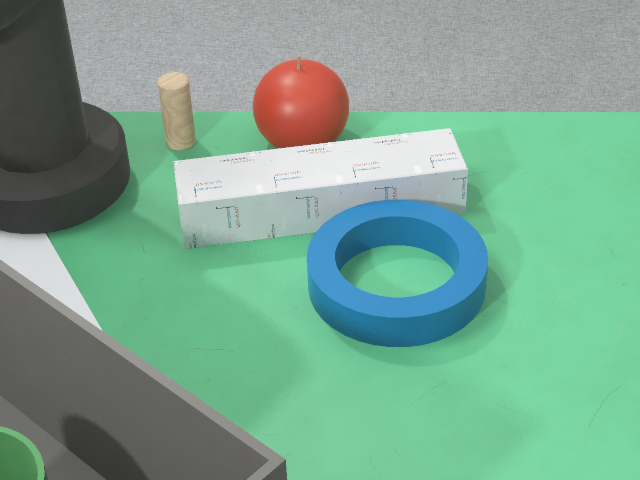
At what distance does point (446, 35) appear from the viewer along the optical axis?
238.4cm

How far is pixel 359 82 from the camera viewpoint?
2265mm

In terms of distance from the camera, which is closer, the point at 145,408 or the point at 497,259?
the point at 145,408

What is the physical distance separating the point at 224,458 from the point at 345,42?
1910 millimetres

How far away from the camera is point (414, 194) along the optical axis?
79.4 centimetres

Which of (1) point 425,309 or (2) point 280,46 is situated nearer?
(1) point 425,309

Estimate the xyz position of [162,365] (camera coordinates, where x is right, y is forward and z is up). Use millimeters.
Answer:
(-92, 714, -73)

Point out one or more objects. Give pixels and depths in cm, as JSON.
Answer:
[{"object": "cylinder", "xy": [177, 110], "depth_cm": 85.5}, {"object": "box", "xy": [313, 185], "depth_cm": 77.9}]

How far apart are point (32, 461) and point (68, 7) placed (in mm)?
2073

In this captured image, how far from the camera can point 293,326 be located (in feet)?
2.413

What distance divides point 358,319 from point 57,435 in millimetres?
182

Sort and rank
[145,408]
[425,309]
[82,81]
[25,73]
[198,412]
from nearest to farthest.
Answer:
[198,412] < [145,408] < [425,309] < [25,73] < [82,81]

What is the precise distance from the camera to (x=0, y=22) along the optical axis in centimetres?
71.5

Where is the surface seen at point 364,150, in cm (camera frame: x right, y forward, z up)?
(2.9, 80.6, 5.9)

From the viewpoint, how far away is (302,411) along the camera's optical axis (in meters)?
0.683

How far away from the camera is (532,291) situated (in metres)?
0.752

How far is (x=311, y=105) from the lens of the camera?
82.8 centimetres

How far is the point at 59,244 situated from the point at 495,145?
31.2cm
